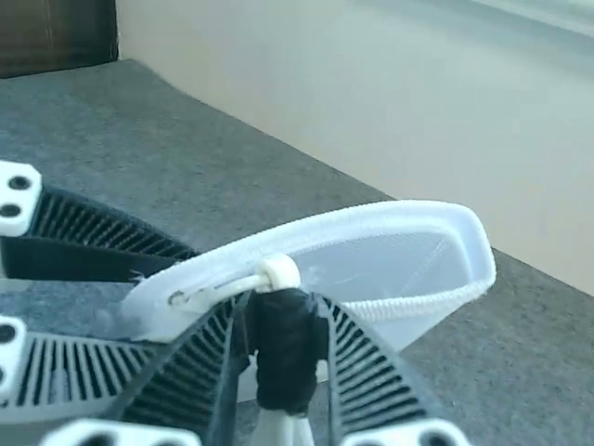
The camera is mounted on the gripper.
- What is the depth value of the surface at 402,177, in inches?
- ~21.1 in.
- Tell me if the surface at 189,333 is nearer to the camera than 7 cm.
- No.
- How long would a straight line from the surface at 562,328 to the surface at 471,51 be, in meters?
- ~0.286 m.
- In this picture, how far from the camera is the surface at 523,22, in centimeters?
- ~40.1 cm.
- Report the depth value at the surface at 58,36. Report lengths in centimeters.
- ~62.1 cm.
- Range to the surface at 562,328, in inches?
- ~15.4 in.
